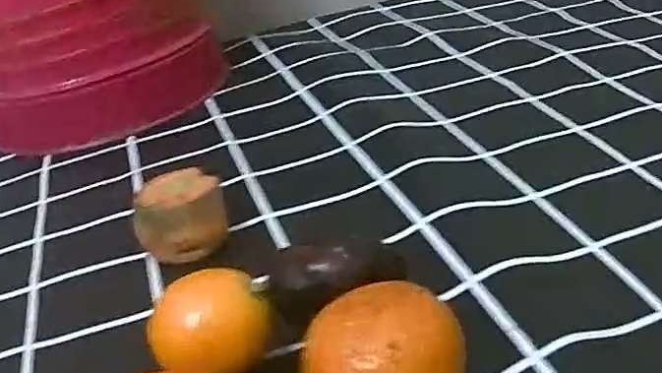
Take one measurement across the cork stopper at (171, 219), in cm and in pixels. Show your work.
Actual size ≈ 3.4 cm
Edges: (132, 228), (226, 208)
Size in the image = √((226 - 132)² + (228 - 208)²) = 96 px
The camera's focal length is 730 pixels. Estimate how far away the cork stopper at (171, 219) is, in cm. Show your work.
Depth = focal length · actual size / size in the image = 730 · 3.4 / 96 = 25.9 cm
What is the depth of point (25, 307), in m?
0.259
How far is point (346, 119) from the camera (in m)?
0.332
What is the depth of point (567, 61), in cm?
34.1
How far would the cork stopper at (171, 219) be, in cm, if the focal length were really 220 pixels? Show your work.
Depth = focal length · actual size / size in the image = 220 · 3.4 / 96 = 7.8 cm
